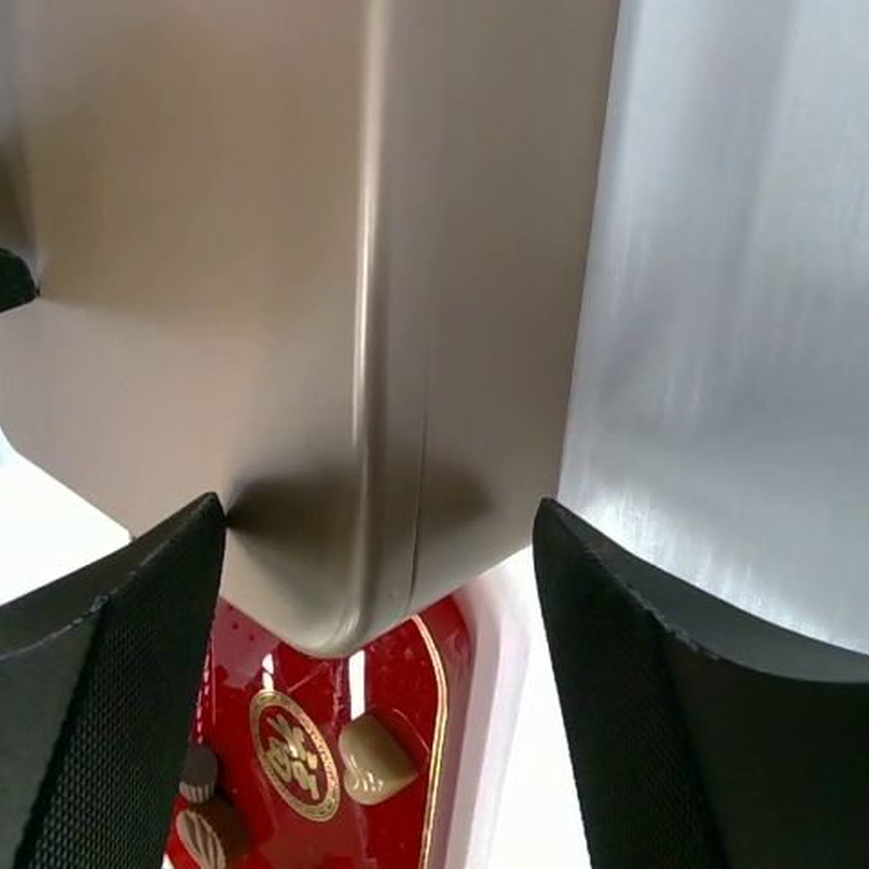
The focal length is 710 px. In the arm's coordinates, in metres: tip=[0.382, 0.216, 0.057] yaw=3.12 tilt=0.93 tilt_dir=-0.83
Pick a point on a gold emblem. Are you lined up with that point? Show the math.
Gold emblem: pixel (290, 746)
Where the gripper would land, going straight down: (378, 519)
Offset right in the picture ≈ -0.091 m
Offset up in the picture ≈ -0.132 m
Picture right, in the arm's axes = (cos(yaw), sin(yaw)) = (cos(3.12), sin(3.12)) = (-1.000, 0.022)
Picture up, in the arm's axes = (-sin(yaw), cos(yaw)) = (-0.022, -1.000)
Move = offset right × picture right + offset up × picture up = -0.091 × (-1.000, 0.022) + (-0.132) × (-0.022, -1.000) = (0.094, 0.130) m
New position = tip + move = (0.382, 0.216) + (0.094, 0.130) = (0.476, 0.346) m
Distance to move = √(0.094² + 0.130²) = 0.160 m
Lined up (within 0.02 m)? 0.160 ≥ 0.02, so no
